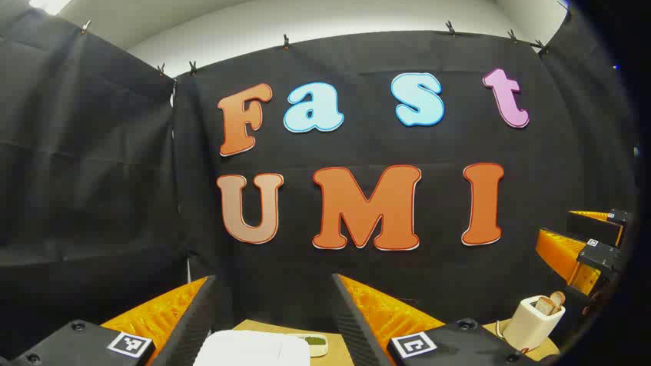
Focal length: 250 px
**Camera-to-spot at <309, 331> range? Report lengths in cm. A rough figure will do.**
It's roughly 78 cm from the lens.

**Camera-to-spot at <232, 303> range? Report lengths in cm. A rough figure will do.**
It's roughly 103 cm from the lens.

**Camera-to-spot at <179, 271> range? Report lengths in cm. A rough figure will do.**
It's roughly 95 cm from the lens.

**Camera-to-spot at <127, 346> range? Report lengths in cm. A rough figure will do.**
It's roughly 5 cm from the lens.

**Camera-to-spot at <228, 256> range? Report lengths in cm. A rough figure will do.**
It's roughly 103 cm from the lens.

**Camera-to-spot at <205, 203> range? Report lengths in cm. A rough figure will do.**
It's roughly 106 cm from the lens.

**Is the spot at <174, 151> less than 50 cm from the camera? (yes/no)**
no

